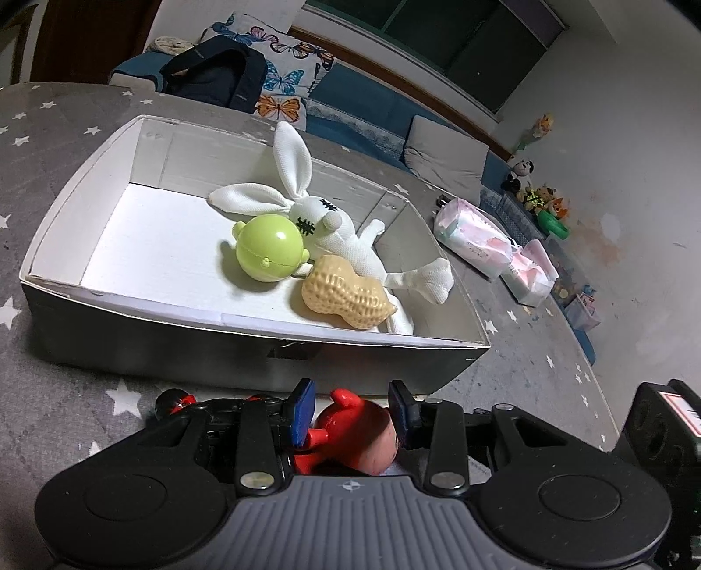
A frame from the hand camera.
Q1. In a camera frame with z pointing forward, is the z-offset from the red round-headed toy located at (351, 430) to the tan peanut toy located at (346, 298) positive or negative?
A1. positive

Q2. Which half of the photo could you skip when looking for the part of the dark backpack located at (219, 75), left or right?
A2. right

